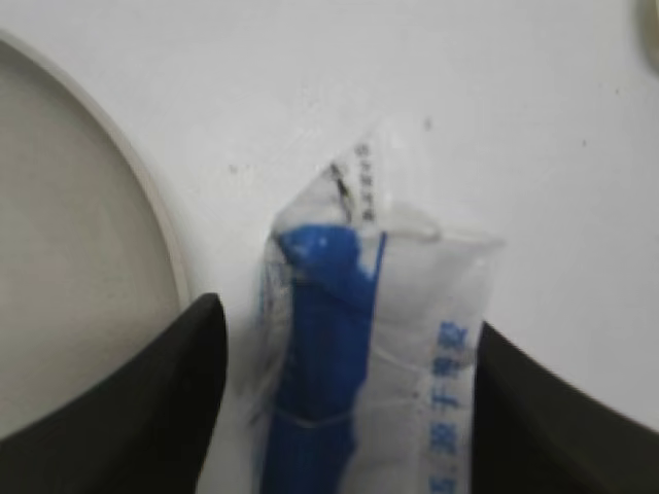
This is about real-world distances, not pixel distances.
distance point column 87, row 362 to point column 628, row 436: 15.0 centimeters.
viewer distance to point column 349, row 211: 17.3 centimeters.
measured depth of point column 342, row 162: 17.5 centimeters.
nearer the camera, point column 480, row 436 or point column 628, row 436: Point column 628, row 436.
